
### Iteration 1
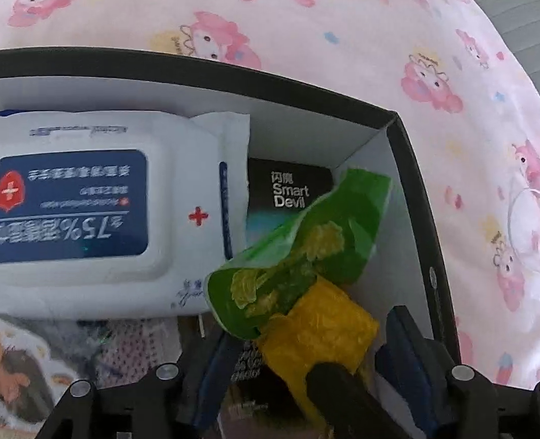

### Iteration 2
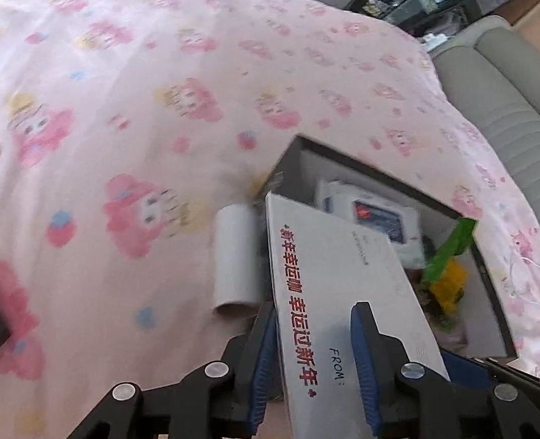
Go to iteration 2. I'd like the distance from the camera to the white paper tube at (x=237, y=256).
about 10.6 inches

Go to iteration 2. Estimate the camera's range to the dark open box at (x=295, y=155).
about 11.9 inches

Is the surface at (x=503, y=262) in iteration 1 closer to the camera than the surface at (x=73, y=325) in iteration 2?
no

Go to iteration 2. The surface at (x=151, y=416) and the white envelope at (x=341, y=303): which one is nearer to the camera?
the surface at (x=151, y=416)

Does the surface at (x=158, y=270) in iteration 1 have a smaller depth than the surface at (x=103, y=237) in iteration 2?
yes

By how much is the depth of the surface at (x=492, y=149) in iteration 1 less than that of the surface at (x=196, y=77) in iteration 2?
4.9 inches

